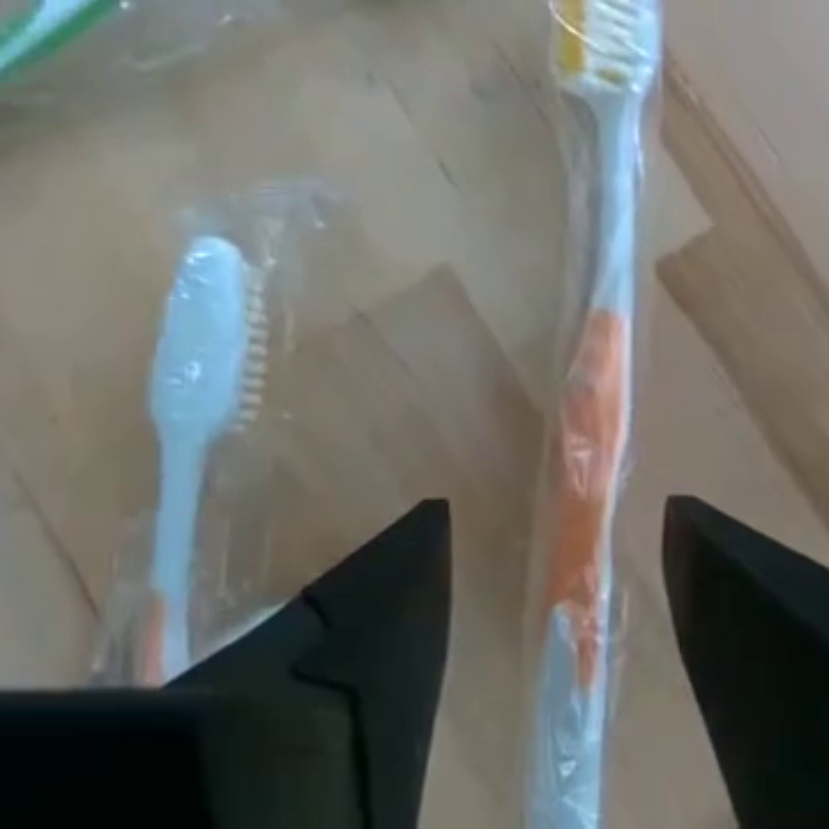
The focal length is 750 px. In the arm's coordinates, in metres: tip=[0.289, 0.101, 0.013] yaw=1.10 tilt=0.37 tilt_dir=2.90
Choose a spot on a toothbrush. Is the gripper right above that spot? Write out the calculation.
Toothbrush: pixel (606, 33)
Where the gripper would land: (575, 520)
Offset right in the image ~ 0.005 m
Offset up in the image ~ 0.080 m
Image right, in the arm's axes = (cos(yaw), sin(yaw)) = (cos(1.10), sin(1.10)) = (0.454, 0.891)
Image up, in the arm's axes = (-sin(yaw), cos(yaw)) = (-0.891, 0.454)
Move = offset right * image right + offset up * image up = 0.005 * (0.454, 0.891) + 0.080 * (-0.891, 0.454) = (-0.069, 0.041) m
Target = tip + move = (0.289, 0.101) + (-0.069, 0.041) = (0.220, 0.142) m
Distance to move = sqrt((-0.069)**2 + 0.041**2) = 0.080 m
Lined up (within 0.02 m)? 0.080 >= 0.02, so no
